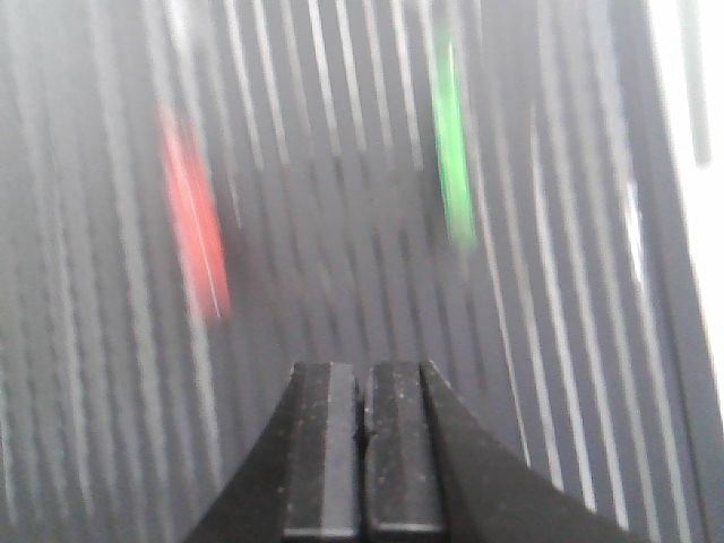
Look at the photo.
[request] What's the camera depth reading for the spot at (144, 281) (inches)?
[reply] 14.2
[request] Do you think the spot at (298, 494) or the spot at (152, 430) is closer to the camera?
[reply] spot at (298, 494)
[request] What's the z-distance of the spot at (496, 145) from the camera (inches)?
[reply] 13.8
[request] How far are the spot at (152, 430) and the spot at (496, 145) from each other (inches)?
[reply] 11.0
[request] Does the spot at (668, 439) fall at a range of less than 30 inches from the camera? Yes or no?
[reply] yes
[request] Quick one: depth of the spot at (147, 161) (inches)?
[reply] 14.4
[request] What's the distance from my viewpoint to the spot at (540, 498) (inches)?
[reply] 2.7
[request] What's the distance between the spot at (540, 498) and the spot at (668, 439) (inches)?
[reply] 12.5
